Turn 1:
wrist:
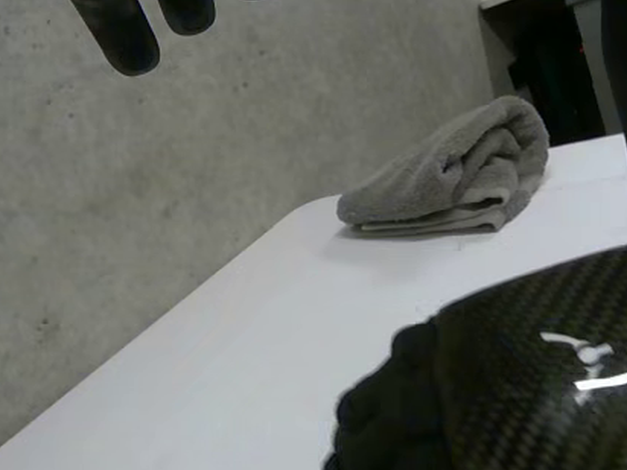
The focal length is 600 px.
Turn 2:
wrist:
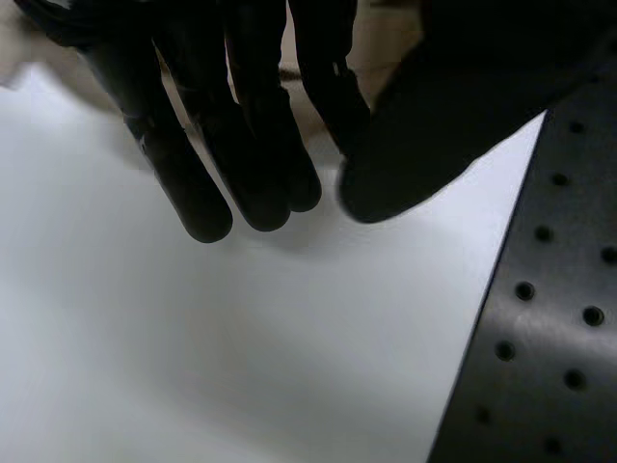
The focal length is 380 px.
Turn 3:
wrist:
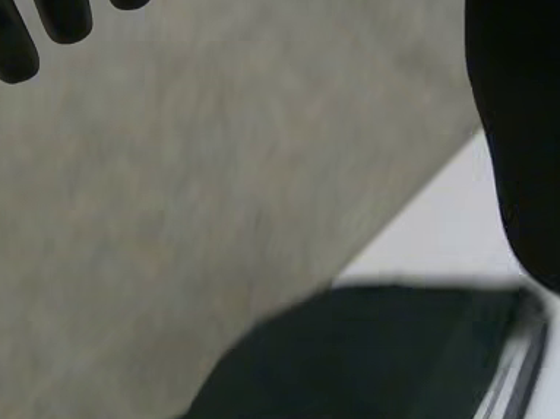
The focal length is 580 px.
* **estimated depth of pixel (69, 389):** 521 mm
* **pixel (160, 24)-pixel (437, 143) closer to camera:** Pixel (160, 24)
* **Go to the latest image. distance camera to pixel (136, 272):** 534 mm
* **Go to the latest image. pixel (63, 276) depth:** 512 mm
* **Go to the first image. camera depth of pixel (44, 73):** 693 mm
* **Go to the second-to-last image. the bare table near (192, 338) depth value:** 254 mm
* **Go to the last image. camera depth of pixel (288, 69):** 569 mm
